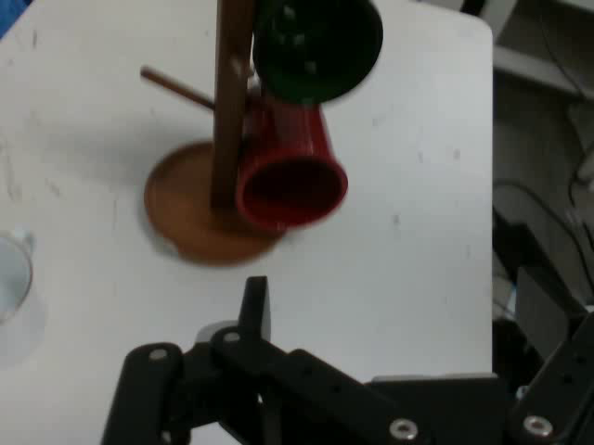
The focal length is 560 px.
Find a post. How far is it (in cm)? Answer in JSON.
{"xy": [230, 103], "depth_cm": 43.0}
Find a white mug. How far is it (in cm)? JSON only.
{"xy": [14, 273], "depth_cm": 43.2}
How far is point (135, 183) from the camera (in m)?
0.56
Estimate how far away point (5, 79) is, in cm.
60.0
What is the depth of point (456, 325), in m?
0.53
